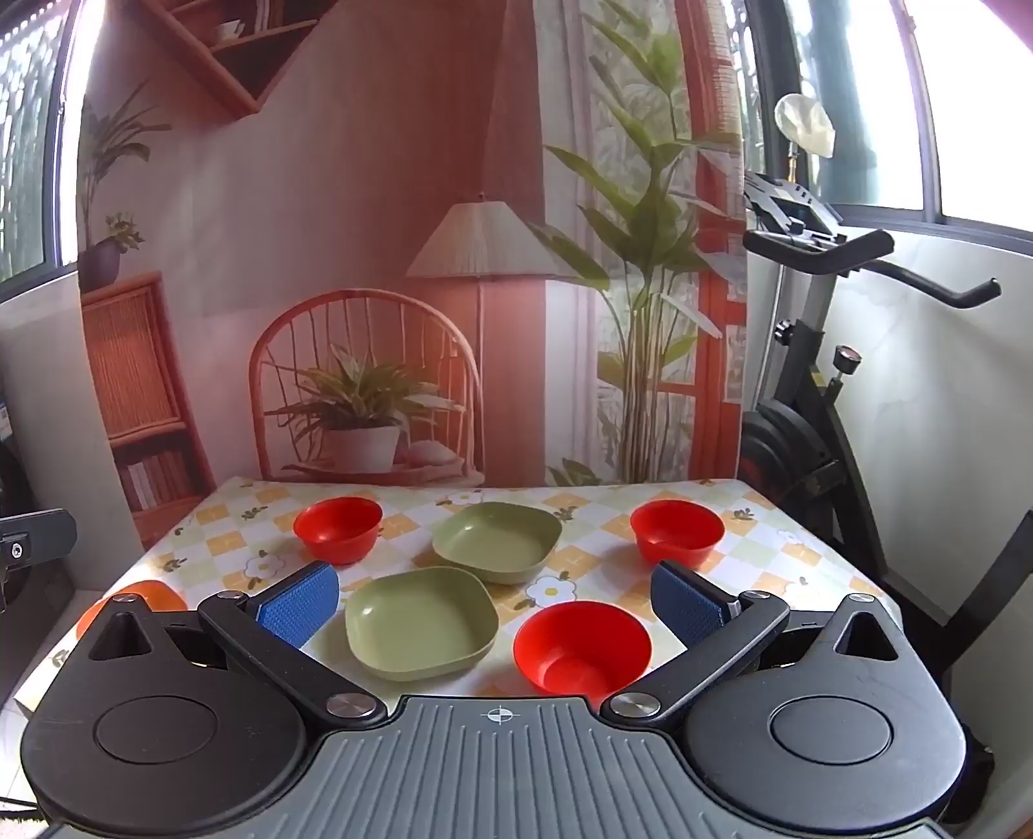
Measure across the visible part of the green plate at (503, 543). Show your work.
True span ≈ 14.9 cm
Edge pixels: (434, 533), (551, 550)
Span in pixels = sqrt((551 - 434)^2 + (550 - 533)^2) = 118 px
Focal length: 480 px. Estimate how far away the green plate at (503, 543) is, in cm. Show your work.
Depth = focal length * true span / span in pixels = 480 * 14.9 / 118 = 60.6 cm
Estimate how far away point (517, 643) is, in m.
0.391
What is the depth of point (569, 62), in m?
0.600
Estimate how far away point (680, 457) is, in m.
0.881
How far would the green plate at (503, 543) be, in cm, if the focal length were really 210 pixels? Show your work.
Depth = focal length * true span / span in pixels = 210 * 14.9 / 118 = 26.5 cm
